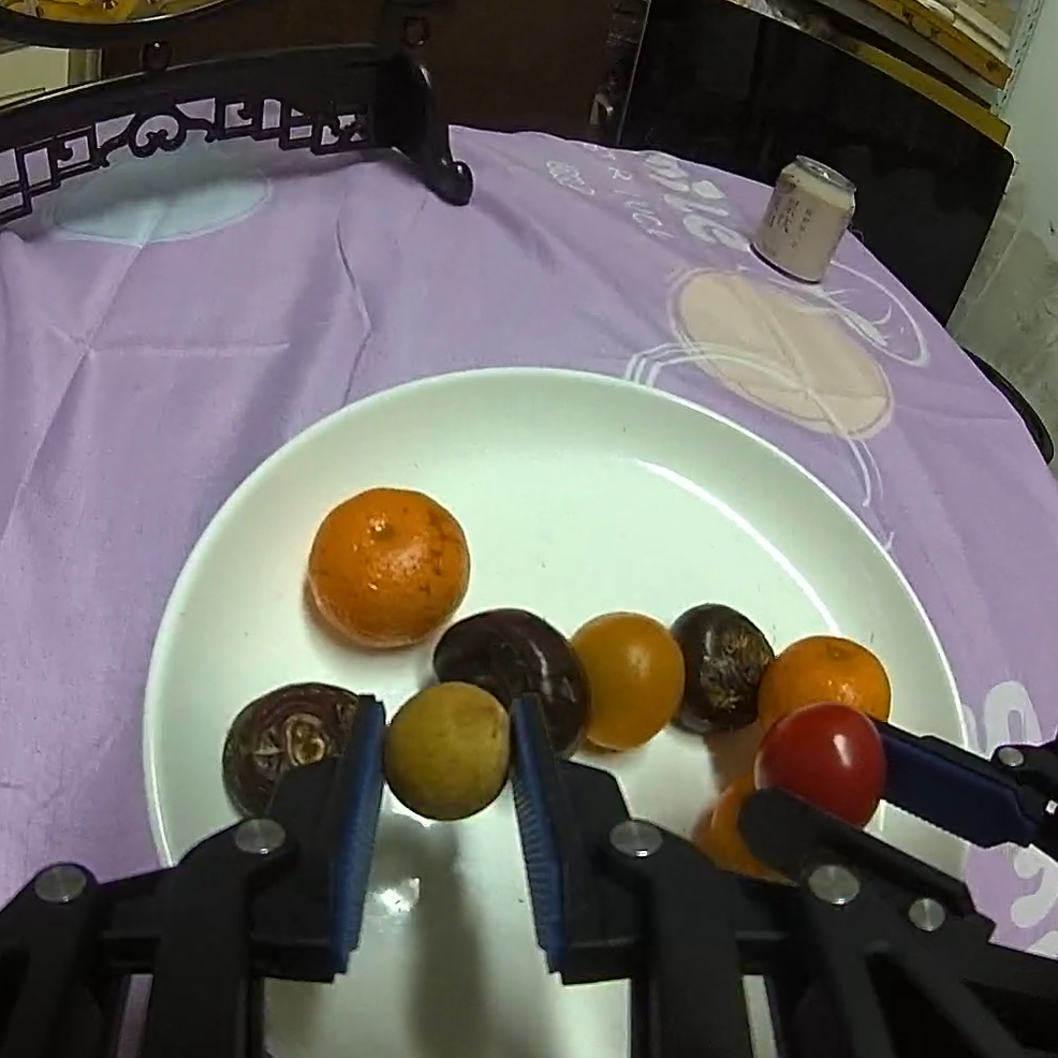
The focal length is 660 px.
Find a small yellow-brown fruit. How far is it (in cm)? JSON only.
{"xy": [447, 750], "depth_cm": 10.9}
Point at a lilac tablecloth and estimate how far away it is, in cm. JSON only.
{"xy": [16, 423], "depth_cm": 22.7}
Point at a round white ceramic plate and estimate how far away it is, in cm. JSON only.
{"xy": [660, 466], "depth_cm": 24.3}
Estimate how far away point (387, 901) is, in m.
0.149
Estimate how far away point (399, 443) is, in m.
0.218
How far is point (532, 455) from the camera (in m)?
0.237
